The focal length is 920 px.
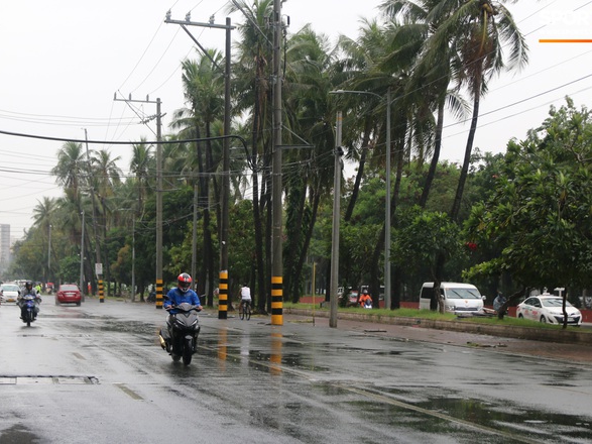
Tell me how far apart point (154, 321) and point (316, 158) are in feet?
65.9

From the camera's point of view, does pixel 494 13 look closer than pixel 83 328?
No

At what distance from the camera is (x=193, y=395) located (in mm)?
12598

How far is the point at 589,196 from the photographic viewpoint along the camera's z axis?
84.5ft

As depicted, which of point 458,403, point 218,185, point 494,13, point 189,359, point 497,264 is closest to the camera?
point 458,403

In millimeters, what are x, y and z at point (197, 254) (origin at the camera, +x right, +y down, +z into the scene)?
(-7966, 2642, 74228)

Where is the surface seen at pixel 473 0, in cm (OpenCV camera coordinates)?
(738, -920, 3830)

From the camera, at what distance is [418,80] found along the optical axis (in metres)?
41.7

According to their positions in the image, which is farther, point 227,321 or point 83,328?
point 227,321

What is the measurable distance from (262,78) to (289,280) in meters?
15.0

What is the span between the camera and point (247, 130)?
58648 mm

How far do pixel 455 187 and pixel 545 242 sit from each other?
43.2m

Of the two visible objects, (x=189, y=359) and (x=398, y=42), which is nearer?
(x=189, y=359)

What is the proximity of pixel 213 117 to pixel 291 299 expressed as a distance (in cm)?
1317

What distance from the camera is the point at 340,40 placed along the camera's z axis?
5363cm

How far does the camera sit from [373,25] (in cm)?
5367

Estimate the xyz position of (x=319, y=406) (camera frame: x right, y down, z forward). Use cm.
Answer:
(29, 234, 1172)

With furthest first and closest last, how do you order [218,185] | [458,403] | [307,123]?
1. [218,185]
2. [307,123]
3. [458,403]

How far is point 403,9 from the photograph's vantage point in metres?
44.1

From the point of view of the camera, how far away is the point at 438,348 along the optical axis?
2478cm

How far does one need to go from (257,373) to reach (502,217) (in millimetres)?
13608

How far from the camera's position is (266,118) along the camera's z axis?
172ft

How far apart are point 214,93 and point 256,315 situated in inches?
702
